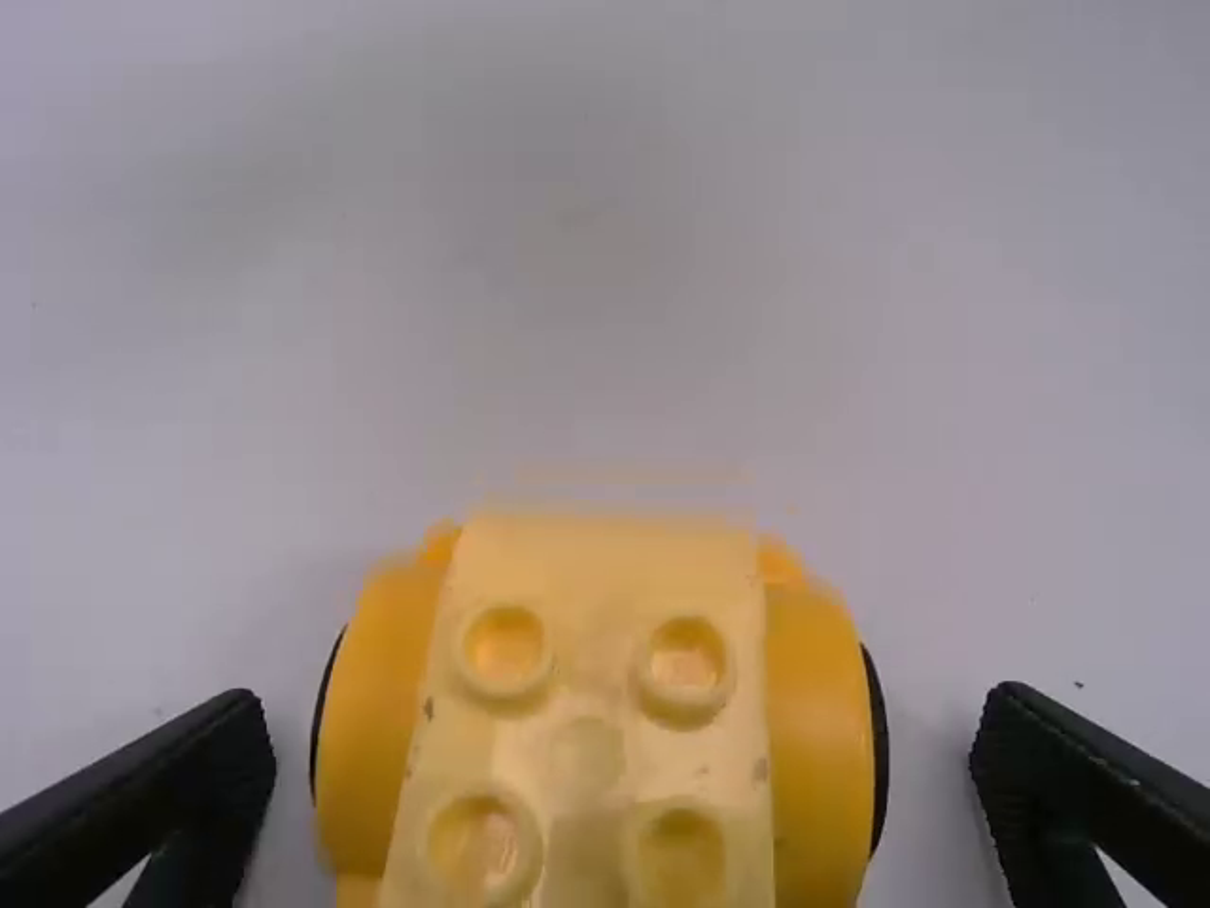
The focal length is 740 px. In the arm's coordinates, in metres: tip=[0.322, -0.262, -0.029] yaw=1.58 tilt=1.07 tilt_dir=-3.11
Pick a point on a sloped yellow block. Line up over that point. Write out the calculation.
Sloped yellow block: at (587, 770)
Spot straight below the gripper: (624, 729)
Offset right in the picture ≈ -0.002 m
Offset up in the picture ≈ -0.012 m
Picture right, in the arm's axes = (cos(yaw), sin(yaw)) = (cos(1.58), sin(1.58)) = (-0.009, 1.000)
Picture up, in the arm's axes = (-sin(yaw), cos(yaw)) = (-1.000, -0.009)
Move = offset right · picture right + offset up · picture up = -0.002 · (-0.009, 1.000) + (-0.012) · (-1.000, -0.009) = (0.012, -0.002) m
Target = tip + move = (0.322, -0.262) + (0.012, -0.002) = (0.334, -0.264) m
Distance to move = √(0.012² + (-0.002)²) = 0.012 m
Already lined up (within 0.02 m)? 0.012 < 0.02, so yes
